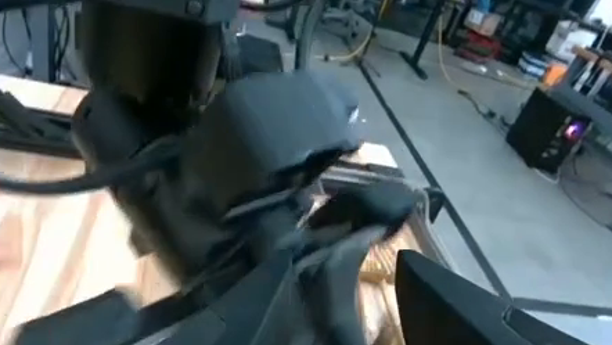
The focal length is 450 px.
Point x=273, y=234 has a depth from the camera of 0.18 m.
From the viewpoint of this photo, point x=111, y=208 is 0.51 m away.
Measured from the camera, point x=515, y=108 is 4.21 m away.
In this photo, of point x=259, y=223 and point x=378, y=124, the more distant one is point x=378, y=124.
